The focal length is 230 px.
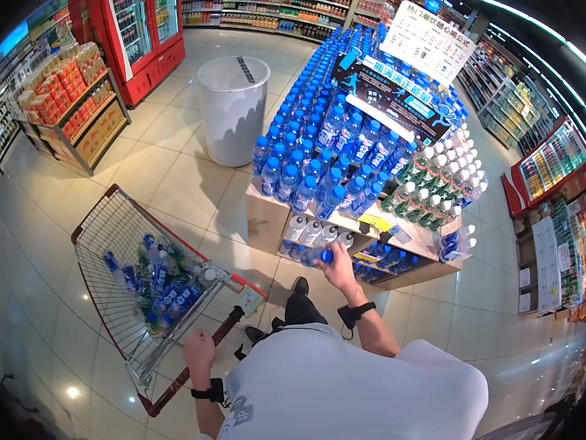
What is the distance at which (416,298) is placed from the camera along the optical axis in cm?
157.1

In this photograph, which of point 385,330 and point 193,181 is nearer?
point 385,330

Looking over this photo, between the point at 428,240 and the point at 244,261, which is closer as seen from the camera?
the point at 428,240

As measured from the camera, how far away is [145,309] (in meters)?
0.741

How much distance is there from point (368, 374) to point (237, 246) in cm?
138.1

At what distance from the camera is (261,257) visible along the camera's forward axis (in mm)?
1604

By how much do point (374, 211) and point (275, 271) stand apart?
86.4 cm

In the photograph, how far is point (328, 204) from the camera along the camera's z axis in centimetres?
81.4

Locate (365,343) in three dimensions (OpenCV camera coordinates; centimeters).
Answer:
(18.3, 31.2, 48.5)

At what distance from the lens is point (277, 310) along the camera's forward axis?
140.1 cm

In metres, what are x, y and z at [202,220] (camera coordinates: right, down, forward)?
(-0.661, 0.008, 1.557)

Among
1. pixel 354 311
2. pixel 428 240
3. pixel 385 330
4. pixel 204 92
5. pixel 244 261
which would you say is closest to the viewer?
pixel 385 330

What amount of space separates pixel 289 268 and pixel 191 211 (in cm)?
83.6

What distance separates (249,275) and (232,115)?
1085 millimetres

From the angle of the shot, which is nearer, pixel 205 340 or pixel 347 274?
pixel 205 340

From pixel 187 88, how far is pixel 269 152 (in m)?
2.074

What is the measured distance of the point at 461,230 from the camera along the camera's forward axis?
32.87 inches

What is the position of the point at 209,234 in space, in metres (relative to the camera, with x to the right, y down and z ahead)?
(-0.585, 0.103, 1.511)

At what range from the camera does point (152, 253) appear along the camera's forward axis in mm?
921

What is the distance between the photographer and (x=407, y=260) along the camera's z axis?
3.610ft

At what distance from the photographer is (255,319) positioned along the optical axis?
1366mm

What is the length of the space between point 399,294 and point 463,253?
892 mm

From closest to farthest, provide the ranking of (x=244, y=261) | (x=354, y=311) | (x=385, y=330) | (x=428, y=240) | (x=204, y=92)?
1. (x=385, y=330)
2. (x=354, y=311)
3. (x=428, y=240)
4. (x=204, y=92)
5. (x=244, y=261)
